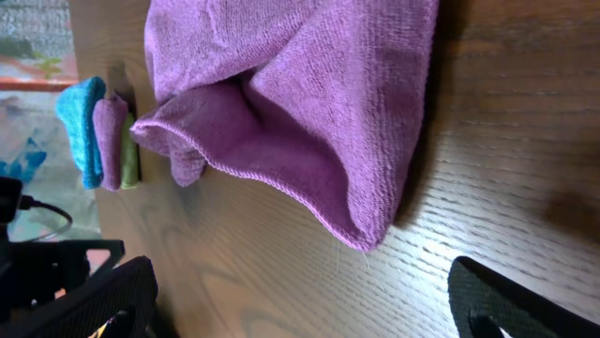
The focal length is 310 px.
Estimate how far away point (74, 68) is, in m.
0.99
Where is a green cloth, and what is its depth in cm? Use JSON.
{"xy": [129, 172], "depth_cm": 44.9}
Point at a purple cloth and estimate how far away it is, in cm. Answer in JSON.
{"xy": [288, 78], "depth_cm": 14.8}
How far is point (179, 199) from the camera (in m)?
0.35
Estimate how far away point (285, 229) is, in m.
0.21
